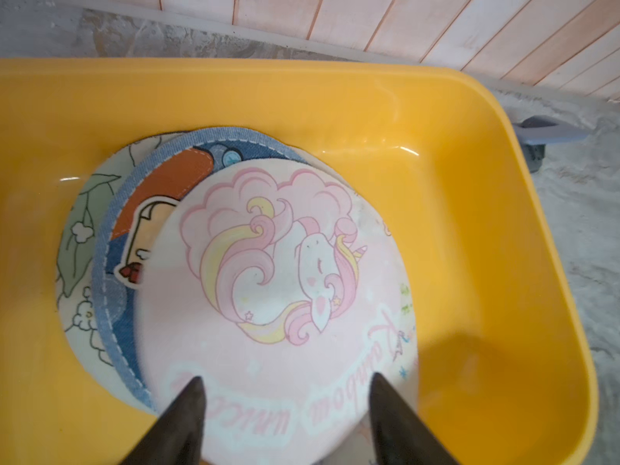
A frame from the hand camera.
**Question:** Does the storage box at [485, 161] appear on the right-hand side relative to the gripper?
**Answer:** Yep

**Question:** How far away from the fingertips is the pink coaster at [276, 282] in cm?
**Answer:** Around 7.0 centimeters

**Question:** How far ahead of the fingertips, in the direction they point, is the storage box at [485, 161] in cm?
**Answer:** Around 14.1 centimeters

